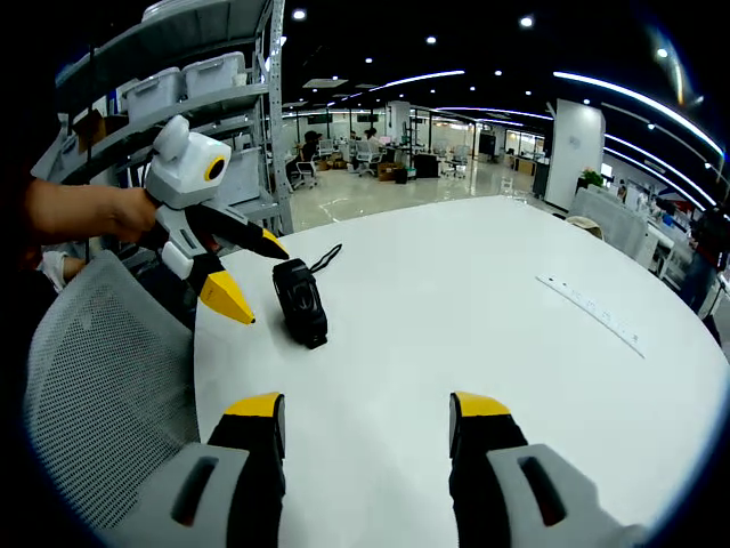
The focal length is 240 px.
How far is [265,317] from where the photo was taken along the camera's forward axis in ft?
1.064

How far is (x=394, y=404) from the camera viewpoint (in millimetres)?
217

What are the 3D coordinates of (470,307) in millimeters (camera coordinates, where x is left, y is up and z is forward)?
(-150, -37, 334)

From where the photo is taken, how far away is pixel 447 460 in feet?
0.535

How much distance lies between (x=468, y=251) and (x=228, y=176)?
1.047 m

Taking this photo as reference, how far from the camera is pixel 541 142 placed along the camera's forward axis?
425.5 centimetres

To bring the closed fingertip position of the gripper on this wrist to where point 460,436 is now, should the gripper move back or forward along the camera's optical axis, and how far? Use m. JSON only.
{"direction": "back", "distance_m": 0.053}

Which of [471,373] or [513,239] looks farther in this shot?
[513,239]

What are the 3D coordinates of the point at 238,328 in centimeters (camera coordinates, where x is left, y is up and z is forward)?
(18.6, -6.5, 30.6)

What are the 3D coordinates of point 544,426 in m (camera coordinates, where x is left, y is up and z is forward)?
(-0.184, -0.150, 0.169)

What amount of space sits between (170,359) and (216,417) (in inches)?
4.67

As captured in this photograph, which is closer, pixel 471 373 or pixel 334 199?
pixel 471 373

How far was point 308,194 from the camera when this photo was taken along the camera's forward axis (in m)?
3.880

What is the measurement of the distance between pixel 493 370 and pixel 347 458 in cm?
18.5

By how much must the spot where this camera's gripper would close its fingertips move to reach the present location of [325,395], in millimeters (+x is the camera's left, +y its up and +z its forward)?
(49, -54, 101)

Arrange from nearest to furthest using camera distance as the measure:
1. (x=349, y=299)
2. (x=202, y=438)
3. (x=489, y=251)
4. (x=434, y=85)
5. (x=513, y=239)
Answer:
(x=202, y=438) → (x=349, y=299) → (x=489, y=251) → (x=513, y=239) → (x=434, y=85)

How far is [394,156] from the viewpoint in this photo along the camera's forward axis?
4.571m

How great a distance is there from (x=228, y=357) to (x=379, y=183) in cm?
457.7

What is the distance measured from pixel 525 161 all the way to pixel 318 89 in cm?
566.4

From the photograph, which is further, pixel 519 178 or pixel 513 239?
pixel 519 178

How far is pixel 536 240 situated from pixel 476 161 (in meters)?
6.334

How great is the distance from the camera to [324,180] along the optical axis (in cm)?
463.4

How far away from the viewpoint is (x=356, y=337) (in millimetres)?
295

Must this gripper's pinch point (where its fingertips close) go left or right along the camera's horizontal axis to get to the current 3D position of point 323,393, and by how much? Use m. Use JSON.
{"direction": "left", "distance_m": 0.051}

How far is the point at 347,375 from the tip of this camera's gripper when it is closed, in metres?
0.132

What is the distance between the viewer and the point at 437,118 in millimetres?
5170

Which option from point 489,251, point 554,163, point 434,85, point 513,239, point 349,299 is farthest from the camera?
point 434,85
